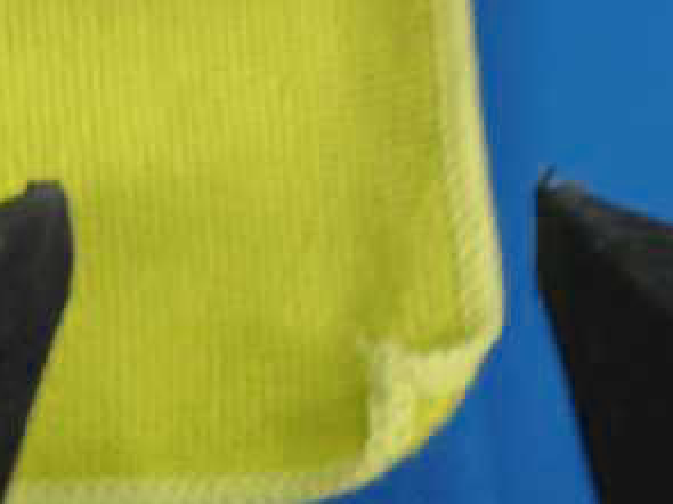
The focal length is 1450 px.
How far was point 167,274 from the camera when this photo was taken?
7.77 inches

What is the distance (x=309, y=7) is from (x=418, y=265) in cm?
4.1

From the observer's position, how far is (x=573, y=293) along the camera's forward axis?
0.461 feet

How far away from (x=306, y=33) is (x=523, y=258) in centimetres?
4.4

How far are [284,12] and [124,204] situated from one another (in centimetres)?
3.6

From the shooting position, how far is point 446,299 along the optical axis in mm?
192

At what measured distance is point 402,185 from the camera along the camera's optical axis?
198 mm

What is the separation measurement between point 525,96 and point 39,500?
8.9cm

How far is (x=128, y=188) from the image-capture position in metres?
0.197

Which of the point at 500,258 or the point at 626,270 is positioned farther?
the point at 500,258

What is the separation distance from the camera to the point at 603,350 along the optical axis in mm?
131

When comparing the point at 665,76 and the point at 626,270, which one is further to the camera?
the point at 665,76

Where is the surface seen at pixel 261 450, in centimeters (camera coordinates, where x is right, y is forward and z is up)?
(-1.0, 19.2, -2.6)

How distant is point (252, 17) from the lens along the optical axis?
204mm

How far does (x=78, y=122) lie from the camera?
7.77 inches

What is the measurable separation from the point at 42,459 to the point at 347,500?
0.041 metres

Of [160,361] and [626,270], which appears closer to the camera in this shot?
[626,270]

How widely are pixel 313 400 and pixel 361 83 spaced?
44mm

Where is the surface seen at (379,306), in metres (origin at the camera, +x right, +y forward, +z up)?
(0.006, 0.197, -0.007)

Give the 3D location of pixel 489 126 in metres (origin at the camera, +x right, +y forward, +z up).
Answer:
(0.022, 0.211, 0.018)

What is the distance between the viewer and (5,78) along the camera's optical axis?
0.646 ft
